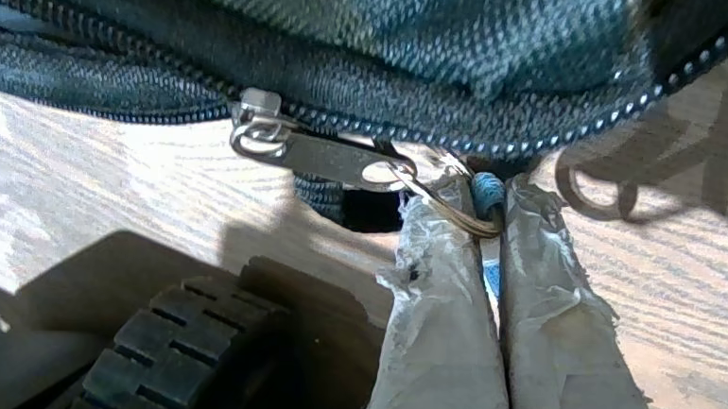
From where the picture was taken, pixel column 164, row 238 is about 41 centimetres away.
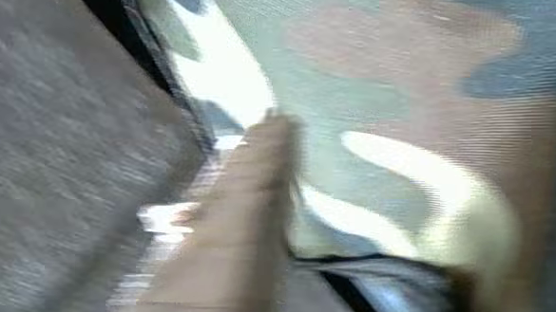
From where the picture was taken, pixel column 53, row 112 is about 57 centimetres away.
